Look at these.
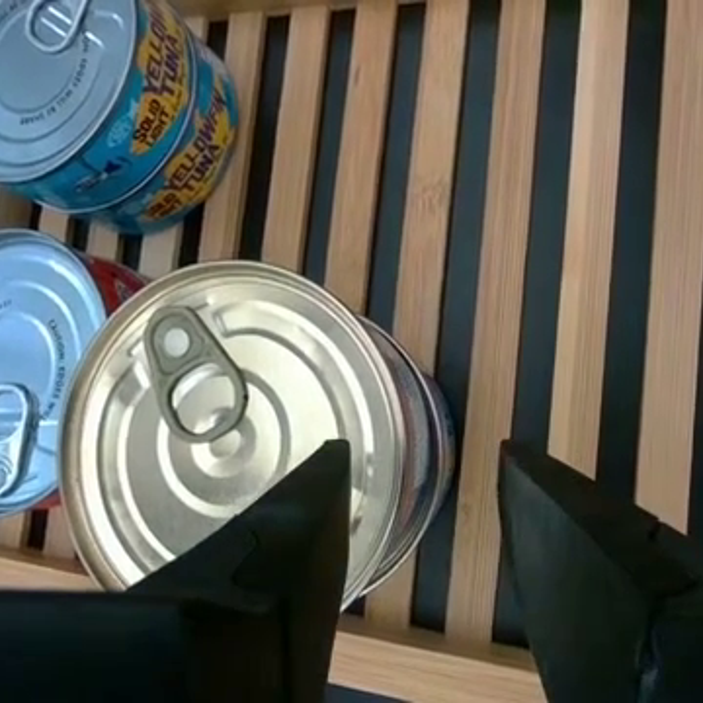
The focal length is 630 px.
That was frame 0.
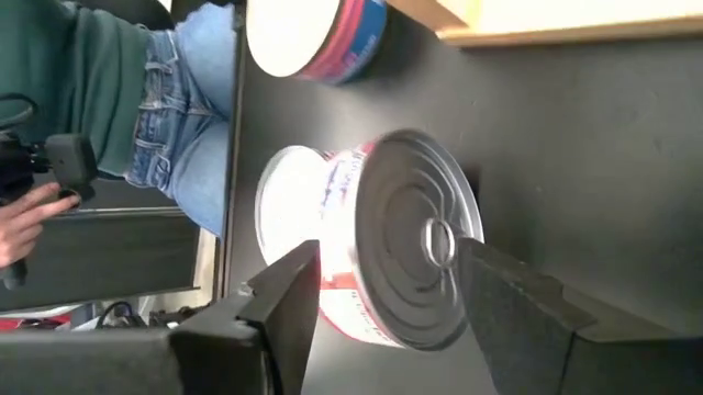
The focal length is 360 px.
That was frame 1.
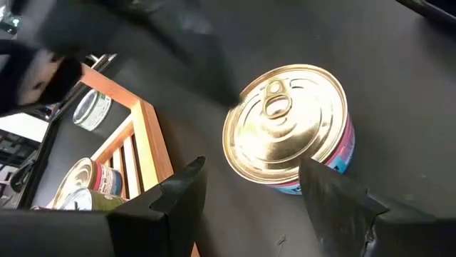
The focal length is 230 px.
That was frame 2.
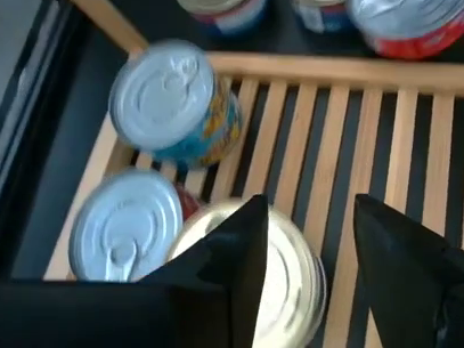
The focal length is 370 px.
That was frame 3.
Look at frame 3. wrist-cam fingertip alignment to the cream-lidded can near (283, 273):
0.9 cm to the left; 9.3 cm down.
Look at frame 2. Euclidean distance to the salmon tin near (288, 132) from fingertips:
3.7 cm.
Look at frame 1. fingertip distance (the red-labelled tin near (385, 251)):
1.2 cm.
